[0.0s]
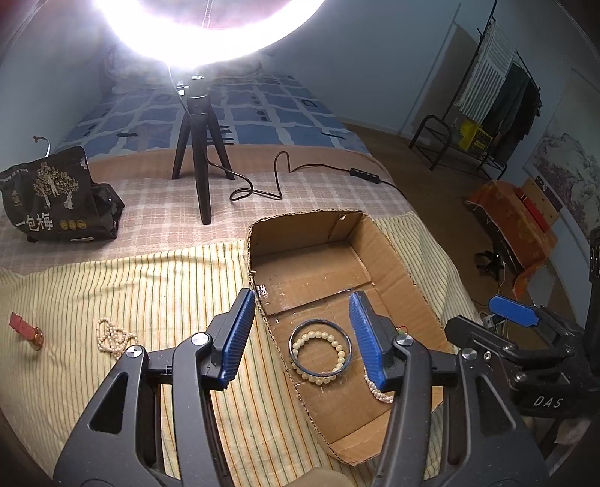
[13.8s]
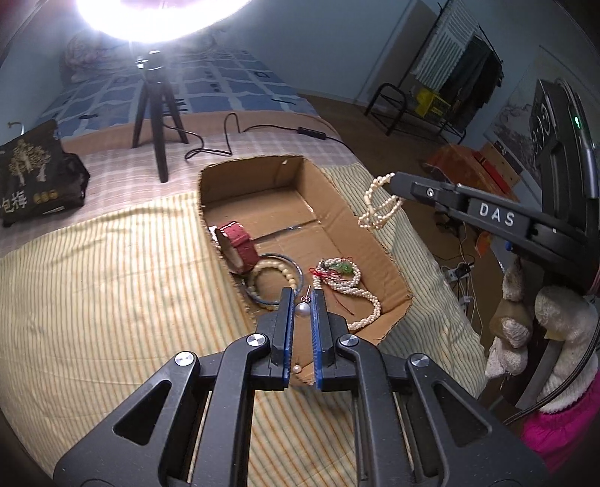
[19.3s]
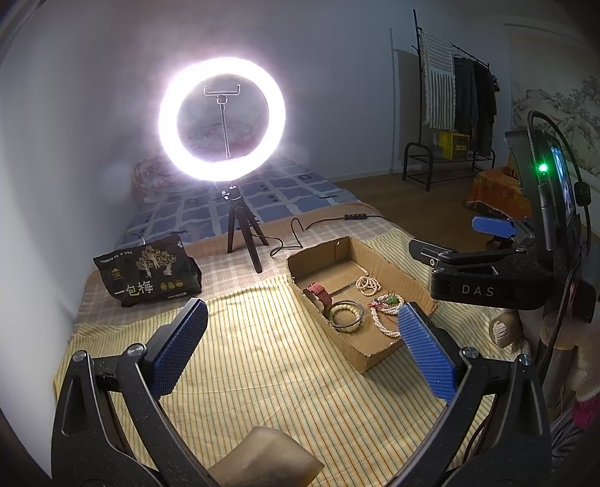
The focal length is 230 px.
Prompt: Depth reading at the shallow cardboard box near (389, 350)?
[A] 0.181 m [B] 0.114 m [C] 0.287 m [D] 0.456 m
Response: [C] 0.287 m

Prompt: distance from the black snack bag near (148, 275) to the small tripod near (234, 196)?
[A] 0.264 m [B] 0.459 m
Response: [A] 0.264 m

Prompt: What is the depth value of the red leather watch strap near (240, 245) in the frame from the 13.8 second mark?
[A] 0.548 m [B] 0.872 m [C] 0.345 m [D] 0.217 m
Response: [D] 0.217 m

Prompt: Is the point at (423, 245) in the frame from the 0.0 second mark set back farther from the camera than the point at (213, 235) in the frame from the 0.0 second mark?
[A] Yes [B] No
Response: [A] Yes

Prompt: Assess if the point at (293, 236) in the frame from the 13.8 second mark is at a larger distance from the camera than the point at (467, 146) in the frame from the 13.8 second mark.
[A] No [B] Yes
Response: [A] No

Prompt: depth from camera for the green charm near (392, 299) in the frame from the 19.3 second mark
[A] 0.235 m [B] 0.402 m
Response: [B] 0.402 m

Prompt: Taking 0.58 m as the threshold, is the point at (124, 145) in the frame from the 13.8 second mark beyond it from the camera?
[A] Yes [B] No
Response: [B] No

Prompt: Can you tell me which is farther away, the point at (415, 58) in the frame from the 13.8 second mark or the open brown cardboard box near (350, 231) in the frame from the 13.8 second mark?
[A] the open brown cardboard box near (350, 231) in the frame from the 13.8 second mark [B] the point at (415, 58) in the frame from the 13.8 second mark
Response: [B] the point at (415, 58) in the frame from the 13.8 second mark

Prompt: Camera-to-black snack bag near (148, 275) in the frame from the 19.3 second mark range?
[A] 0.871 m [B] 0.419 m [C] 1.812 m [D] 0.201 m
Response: [B] 0.419 m

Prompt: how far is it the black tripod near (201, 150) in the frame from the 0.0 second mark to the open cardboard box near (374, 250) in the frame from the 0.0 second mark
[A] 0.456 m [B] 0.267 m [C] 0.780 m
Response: [B] 0.267 m

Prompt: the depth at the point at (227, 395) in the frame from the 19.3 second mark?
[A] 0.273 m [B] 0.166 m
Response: [A] 0.273 m

